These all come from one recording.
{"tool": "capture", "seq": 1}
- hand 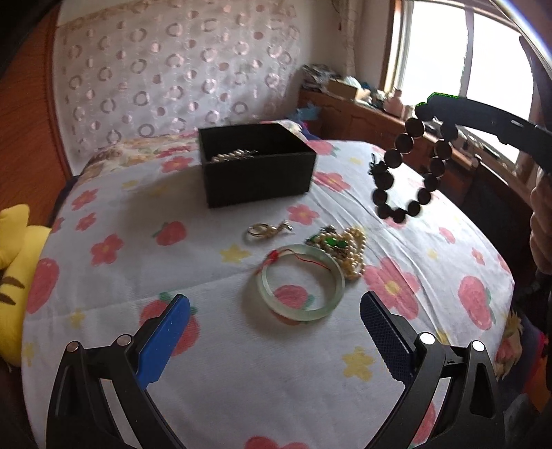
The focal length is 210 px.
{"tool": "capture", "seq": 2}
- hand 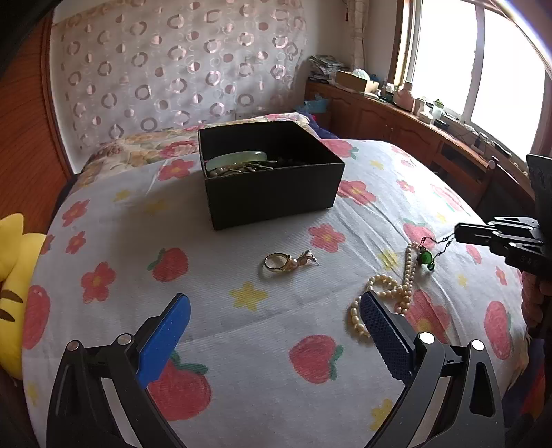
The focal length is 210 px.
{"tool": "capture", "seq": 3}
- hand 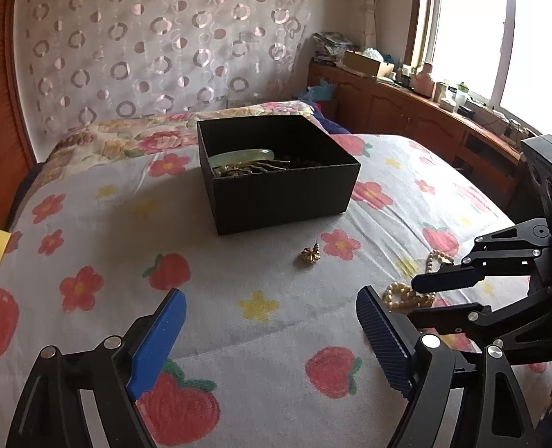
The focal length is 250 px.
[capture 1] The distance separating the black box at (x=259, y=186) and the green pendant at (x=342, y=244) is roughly 109 millimetres.
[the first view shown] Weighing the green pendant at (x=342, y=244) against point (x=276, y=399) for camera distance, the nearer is point (x=276, y=399).
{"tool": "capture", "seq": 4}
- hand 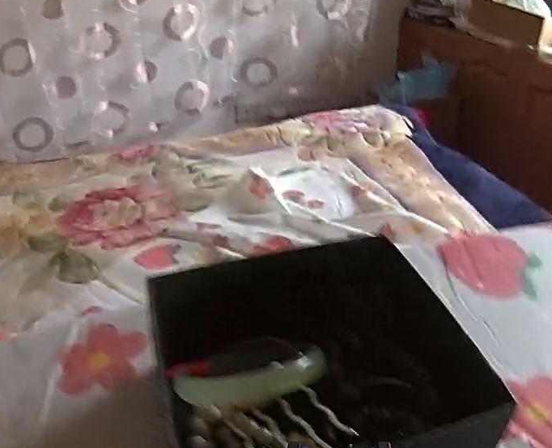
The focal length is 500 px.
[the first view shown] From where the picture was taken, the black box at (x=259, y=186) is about 231 millimetres away.
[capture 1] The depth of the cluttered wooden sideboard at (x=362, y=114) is 1360 millimetres.
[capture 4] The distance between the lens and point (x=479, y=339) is 271 millimetres.
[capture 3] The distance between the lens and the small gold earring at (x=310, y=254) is 196 millimetres.
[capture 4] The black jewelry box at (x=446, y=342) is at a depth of 205 millimetres.
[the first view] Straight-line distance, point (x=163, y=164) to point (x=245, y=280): 260 millimetres.
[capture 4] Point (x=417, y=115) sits 1430 millimetres from the camera.
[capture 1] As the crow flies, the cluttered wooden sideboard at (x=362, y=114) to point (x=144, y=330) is 1775 millimetres.
